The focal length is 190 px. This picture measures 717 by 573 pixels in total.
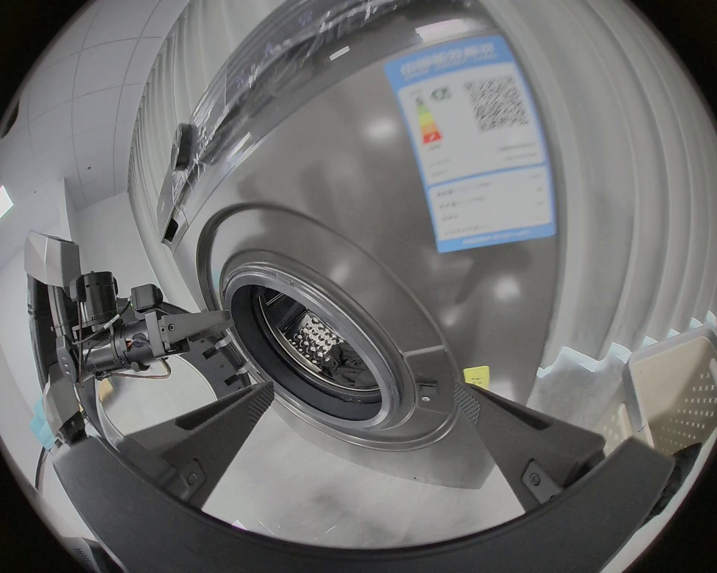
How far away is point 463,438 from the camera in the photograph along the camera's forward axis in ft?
0.595

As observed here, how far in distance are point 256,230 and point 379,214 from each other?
0.121 m

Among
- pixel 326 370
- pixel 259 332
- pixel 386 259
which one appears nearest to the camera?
pixel 386 259

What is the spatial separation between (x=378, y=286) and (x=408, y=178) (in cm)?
7.0

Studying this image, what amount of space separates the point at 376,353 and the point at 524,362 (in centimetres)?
12.0

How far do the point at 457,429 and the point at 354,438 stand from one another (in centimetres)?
25.8

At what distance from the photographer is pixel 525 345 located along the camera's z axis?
0.099 metres

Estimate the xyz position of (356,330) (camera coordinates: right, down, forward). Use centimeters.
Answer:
(-0.2, 3.9, 17.0)

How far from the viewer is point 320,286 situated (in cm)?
16.5

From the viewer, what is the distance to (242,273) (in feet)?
0.685

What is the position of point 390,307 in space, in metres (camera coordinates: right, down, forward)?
(0.023, 0.015, 0.138)

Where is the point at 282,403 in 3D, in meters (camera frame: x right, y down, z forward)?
(-0.190, 0.292, 0.419)

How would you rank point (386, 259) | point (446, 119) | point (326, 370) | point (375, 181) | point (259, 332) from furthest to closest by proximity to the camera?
point (326, 370) > point (259, 332) > point (386, 259) > point (375, 181) > point (446, 119)

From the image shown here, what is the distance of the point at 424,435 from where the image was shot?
0.728 ft

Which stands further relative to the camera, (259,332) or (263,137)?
(259,332)

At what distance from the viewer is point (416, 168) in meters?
0.083

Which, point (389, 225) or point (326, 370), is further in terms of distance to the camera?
point (326, 370)

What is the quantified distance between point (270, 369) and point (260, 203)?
14.26 inches

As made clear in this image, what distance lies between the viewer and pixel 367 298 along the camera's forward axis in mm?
145

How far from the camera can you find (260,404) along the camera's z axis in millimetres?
82

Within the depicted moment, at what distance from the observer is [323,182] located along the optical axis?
4.21 inches

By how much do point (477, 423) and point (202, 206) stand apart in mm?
296
